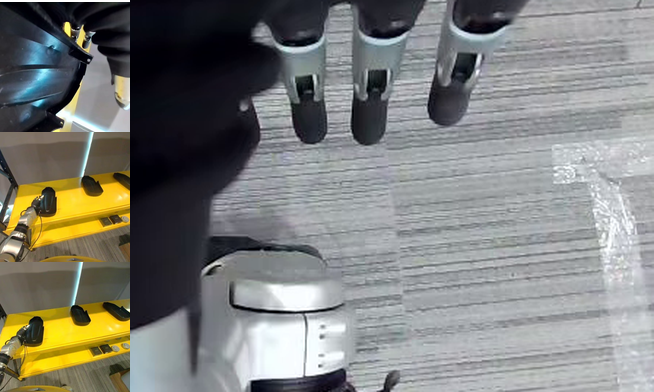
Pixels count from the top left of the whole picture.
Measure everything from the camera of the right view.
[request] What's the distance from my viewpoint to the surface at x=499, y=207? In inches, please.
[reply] Looks like 25.9 inches.
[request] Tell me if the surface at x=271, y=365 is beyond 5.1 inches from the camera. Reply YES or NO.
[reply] YES
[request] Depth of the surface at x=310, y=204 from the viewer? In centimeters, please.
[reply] Roughly 59.9 centimeters.
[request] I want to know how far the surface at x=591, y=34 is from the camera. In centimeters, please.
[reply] Roughly 70.9 centimeters from the viewpoint.
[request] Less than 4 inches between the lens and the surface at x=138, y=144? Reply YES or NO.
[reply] YES
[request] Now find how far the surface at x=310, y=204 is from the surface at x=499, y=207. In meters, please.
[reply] About 0.253 meters apart.
